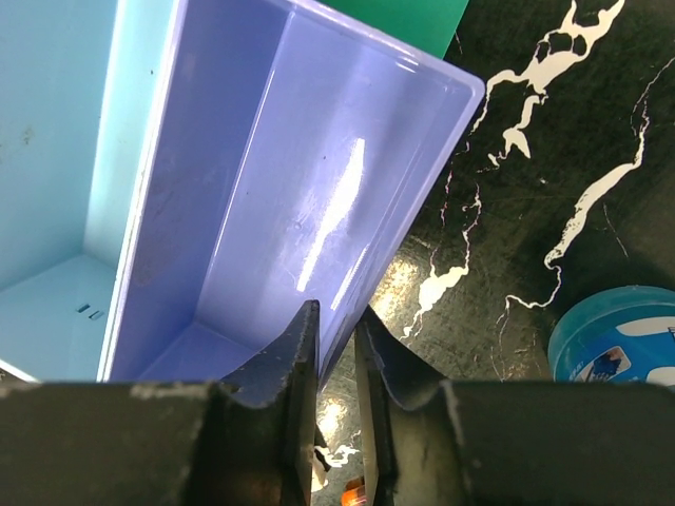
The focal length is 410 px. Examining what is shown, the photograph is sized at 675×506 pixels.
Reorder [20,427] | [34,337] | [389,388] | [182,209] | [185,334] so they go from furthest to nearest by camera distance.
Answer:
[185,334] → [34,337] → [182,209] → [389,388] → [20,427]

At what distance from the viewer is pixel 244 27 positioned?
0.437 feet

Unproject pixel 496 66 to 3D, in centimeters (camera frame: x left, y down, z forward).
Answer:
(-5.7, -7.1, 15.2)

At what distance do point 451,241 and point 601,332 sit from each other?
65 mm

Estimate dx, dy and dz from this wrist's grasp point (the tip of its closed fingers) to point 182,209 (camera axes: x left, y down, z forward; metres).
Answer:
(0.056, -0.037, 0.001)

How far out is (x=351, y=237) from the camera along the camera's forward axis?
182mm

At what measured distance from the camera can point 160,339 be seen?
7.01 inches

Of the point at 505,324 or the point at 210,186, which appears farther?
the point at 505,324

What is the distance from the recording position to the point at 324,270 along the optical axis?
19.0cm

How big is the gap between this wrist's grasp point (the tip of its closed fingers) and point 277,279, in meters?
0.055

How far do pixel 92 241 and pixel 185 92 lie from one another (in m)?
0.128

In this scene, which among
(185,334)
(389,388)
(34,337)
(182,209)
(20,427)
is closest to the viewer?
(20,427)

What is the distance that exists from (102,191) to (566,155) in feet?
0.675

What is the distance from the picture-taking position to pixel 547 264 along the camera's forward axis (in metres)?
0.172

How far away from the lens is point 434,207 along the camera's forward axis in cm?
17.6

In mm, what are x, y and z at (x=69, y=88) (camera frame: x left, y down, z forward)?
(109, -68, 163)

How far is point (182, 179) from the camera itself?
0.461 ft

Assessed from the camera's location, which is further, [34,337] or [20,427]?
[34,337]

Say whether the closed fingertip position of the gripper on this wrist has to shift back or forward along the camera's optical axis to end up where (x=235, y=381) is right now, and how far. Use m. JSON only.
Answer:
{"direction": "back", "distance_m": 0.070}

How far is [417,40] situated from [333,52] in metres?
0.032

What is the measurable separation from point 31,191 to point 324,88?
12.7 centimetres

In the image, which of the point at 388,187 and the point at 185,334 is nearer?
the point at 388,187

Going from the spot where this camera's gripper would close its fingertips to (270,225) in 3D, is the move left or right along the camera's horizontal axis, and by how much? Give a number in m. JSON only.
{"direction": "left", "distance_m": 0.030}

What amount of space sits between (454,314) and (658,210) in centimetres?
8.9

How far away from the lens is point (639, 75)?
0.141 meters

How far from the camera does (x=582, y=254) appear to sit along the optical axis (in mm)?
167

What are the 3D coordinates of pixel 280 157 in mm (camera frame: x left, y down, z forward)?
(26, -42, 175)
